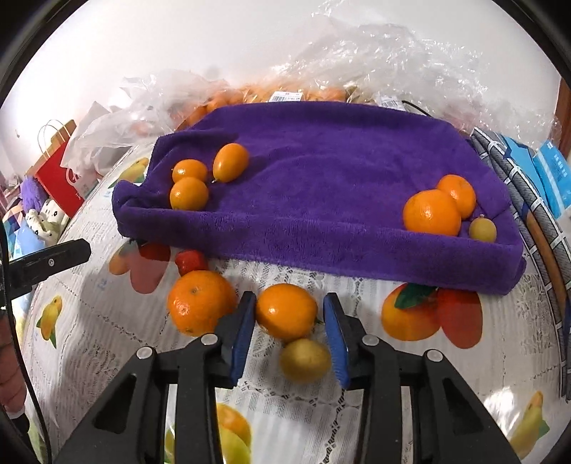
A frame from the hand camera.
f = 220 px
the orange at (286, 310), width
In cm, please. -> 3.4 centimetres.
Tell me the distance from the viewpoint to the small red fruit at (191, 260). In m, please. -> 0.133 metres.
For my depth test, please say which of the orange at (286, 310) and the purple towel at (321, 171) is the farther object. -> The purple towel.
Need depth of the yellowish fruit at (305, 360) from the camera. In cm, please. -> 9.5 centimetres.
